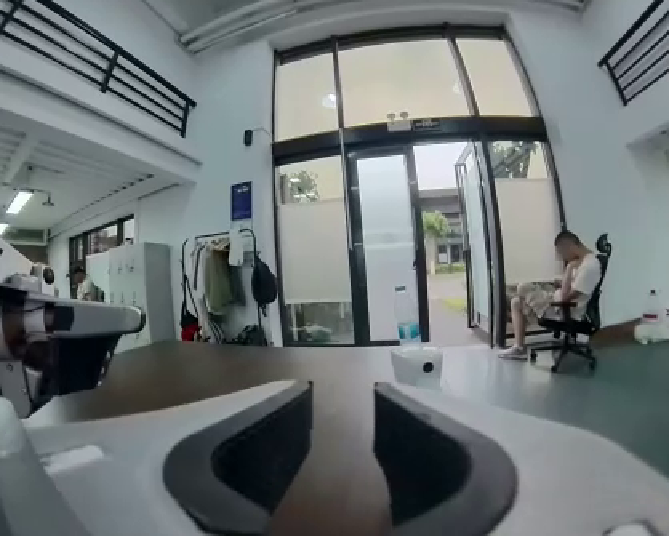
* **depth at the office chair (metres):** 1.5
* **bottle (x, y):** (x=408, y=327)
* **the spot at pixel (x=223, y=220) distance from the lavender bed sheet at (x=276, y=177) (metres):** not in the image
